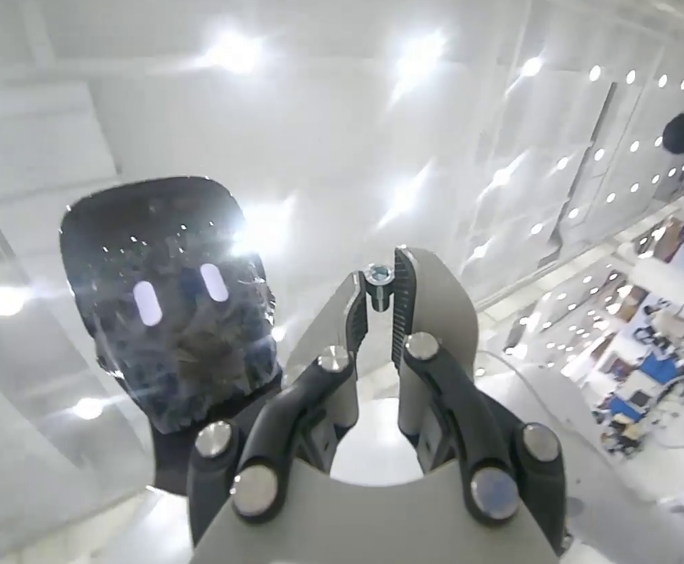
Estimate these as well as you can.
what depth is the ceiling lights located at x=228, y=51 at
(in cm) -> I'd estimate 287.4 cm.
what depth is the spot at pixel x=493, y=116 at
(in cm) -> I'd estimate 384.0 cm.
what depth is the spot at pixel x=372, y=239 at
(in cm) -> I'd estimate 440.2 cm.
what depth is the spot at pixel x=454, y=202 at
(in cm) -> I'd estimate 442.7 cm.
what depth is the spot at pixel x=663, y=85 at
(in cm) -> I'd estimate 415.2 cm.
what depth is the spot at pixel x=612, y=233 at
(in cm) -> I'd estimate 570.8 cm.
